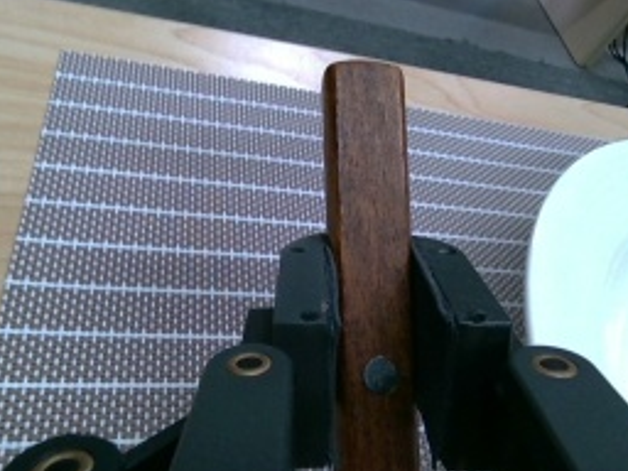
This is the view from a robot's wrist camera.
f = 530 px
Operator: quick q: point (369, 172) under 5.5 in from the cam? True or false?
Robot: true
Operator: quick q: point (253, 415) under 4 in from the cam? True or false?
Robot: true
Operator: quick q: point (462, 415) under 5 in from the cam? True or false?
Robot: true
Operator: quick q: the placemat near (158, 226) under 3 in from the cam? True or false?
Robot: false
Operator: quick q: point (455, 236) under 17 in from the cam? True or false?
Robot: true
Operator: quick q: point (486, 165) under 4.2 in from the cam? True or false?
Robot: false
